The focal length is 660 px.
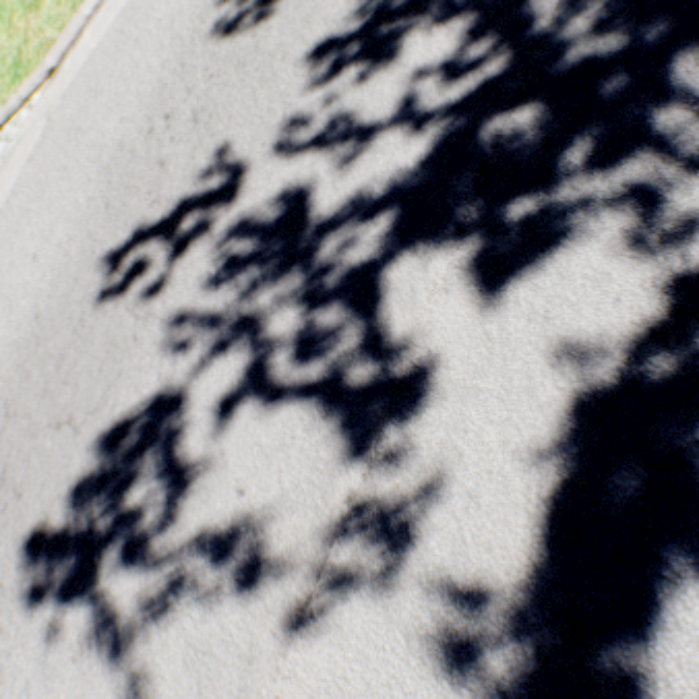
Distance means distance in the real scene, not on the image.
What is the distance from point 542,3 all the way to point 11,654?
15.9ft

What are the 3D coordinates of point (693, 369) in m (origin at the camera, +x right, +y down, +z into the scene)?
(1.42, 0.07, 2.67)

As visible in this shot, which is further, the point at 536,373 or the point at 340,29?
the point at 340,29

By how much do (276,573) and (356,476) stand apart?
24.7 inches

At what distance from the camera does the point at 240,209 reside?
14.0ft

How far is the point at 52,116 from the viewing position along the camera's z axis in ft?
19.0

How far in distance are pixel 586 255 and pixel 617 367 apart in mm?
542

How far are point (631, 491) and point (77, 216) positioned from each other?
4387mm

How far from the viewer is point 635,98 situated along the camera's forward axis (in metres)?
3.03

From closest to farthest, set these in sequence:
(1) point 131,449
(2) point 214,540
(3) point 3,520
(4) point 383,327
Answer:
1. (4) point 383,327
2. (2) point 214,540
3. (1) point 131,449
4. (3) point 3,520

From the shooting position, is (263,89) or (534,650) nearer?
(534,650)

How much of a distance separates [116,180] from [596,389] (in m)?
3.88

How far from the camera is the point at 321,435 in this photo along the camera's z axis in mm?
3530

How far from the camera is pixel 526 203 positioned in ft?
10.5

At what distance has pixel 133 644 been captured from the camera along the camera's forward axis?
12.6 ft

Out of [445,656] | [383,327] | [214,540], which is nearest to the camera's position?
[445,656]

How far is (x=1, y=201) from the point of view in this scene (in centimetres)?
583

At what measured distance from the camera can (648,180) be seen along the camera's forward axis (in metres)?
2.92

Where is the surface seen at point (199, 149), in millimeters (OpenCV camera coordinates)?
(-1060, -1446, 4633)

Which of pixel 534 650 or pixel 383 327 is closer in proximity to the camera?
pixel 534 650

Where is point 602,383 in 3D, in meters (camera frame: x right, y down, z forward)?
(1.10, 0.13, 2.84)

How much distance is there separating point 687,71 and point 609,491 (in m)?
1.99

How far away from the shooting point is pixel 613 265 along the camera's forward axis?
2.92m
